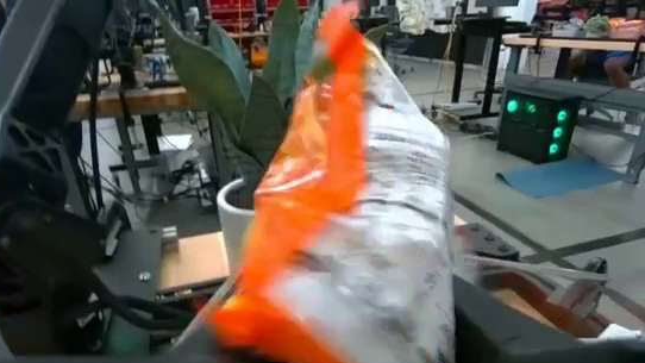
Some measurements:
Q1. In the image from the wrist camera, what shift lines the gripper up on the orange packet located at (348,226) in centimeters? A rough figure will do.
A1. left 0, up 3

